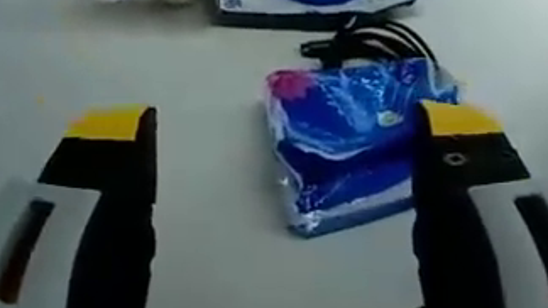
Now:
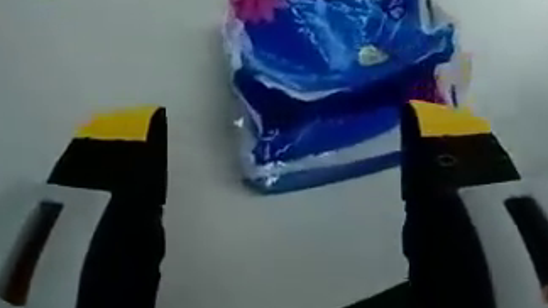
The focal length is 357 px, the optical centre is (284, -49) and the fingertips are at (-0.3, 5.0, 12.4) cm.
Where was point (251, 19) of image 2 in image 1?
[286, 97]
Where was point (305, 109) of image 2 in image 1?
[337, 166]
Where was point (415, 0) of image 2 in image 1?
[424, 67]
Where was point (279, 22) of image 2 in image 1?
[311, 99]
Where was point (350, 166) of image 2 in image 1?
[376, 209]
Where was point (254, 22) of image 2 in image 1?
[289, 100]
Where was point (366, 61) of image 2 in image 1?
[385, 123]
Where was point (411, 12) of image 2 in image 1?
[421, 77]
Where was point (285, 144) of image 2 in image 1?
[322, 196]
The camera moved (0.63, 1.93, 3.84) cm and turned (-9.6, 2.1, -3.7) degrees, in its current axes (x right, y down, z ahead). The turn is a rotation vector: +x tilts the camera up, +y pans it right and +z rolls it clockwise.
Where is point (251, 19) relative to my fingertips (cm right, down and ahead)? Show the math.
Same point in image 1: (286, 97)
Lens distortion: small
Corrected for the turn = (286, 97) rotated by (9.6, -2.1, 3.7) degrees = (266, 31)
Shift in x = 266 - 251 = 15 px
Pixels from centre = 266 - 284 = -18 px
Depth = (focal length * move right - pixels from centre * move ahead) / shift = (357 * 0.63 - (-18) * 3.84) / 15 = (224.91 - (-69.12)) / 15 = 294.03 / 15 = 19.6 cm
Right of the camera = (x - centre x) * depth / focal length = (251 - 284) * 19.6 / 357 = -1.8 cm
Down from the camera = (y - centre y) * depth / focal length = (19 - (-49)) * 19.6 / 357 = 3.7 cm
Offset = (right, down, depth) - fingertips = (-1.8, 3.7, 19.6) - (-0.3, 5.0, 12.4) = (-1.5, -1.3, 7.2) cm
Would closing now pinch that exact spot? no
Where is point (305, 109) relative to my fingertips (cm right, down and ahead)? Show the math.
Same point in image 1: (337, 166)
Lens distortion: too large to triangulate
Depth: about 15.9 cm
Right of the camera: about 1.0 cm
Down from the camera: about 7.5 cm
Offset = (right, down, depth) - fingertips = (1.0, 7.5, 15.9) - (-0.3, 5.0, 12.4) = (1.3, 2.5, 3.5) cm
Would closing now pinch that exact spot? no
